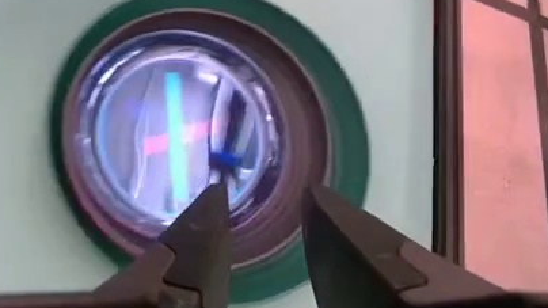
The surface at 270,106 is how far from the camera?
Options: 14.0 inches | 7.3 inches
Answer: 14.0 inches
Which is farther away in this picture, the surface at 159,90 or the surface at 191,261?
Options: the surface at 159,90 | the surface at 191,261
Answer: the surface at 159,90
the depth at the surface at 494,113?
Options: 46.6 inches | 72.4 inches
Answer: 72.4 inches
Looking at this photo, what's the depth of the surface at 140,94?
Options: 12.7 inches | 7.6 inches | 4.5 inches
Answer: 12.7 inches
Determine the distance from the surface at 251,266 to the surface at 140,94.
Options: 10.1 inches | 5.9 inches
Answer: 5.9 inches
